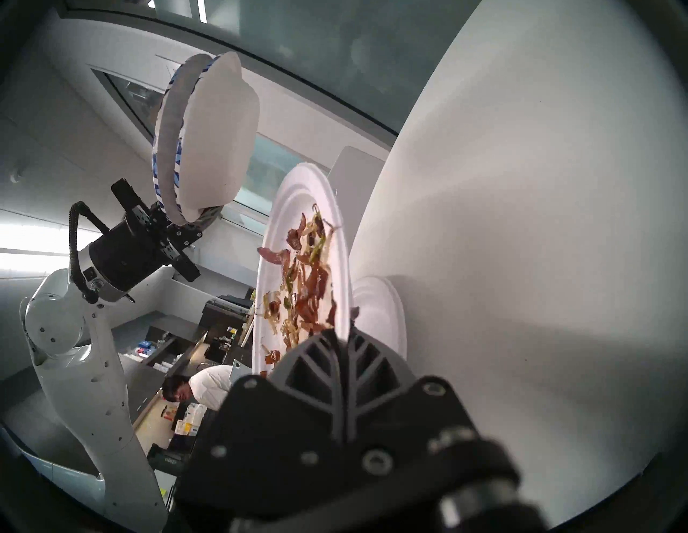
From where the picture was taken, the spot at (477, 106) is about 26.7 cm away.
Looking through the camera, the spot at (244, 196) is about 375.7 cm away.
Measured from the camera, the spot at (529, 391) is 10.7 cm away.
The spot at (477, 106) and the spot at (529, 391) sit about 29.0 cm from each other.
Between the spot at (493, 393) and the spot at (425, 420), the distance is 9.1 cm.
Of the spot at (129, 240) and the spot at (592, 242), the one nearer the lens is the spot at (592, 242).
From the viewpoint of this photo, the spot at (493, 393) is 12.5 cm away.
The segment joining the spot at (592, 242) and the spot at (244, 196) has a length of 406.2 cm.
